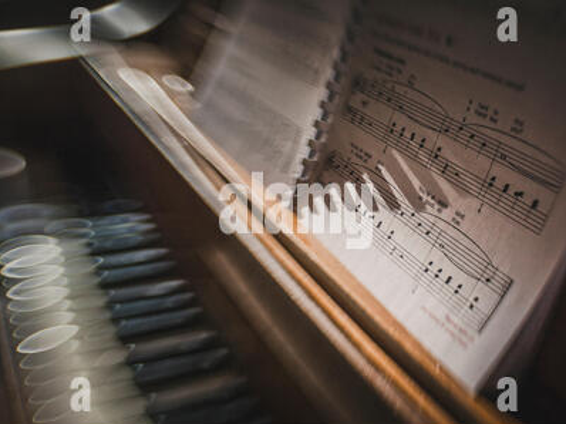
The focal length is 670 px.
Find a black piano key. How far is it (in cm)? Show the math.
Pixel: (196, 394)
Endpoints: (147, 407), (246, 382)
Size in pixels = sqrt((246 - 147)^2 + (407 - 382)^2) = 102 px
Real size: about 8.5 cm
Depth = focal length * real size / size in pixels = 670 * 8.5 / 102 = 55.8 cm
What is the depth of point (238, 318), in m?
0.607
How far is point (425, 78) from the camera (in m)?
0.534
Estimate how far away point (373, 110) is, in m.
0.575
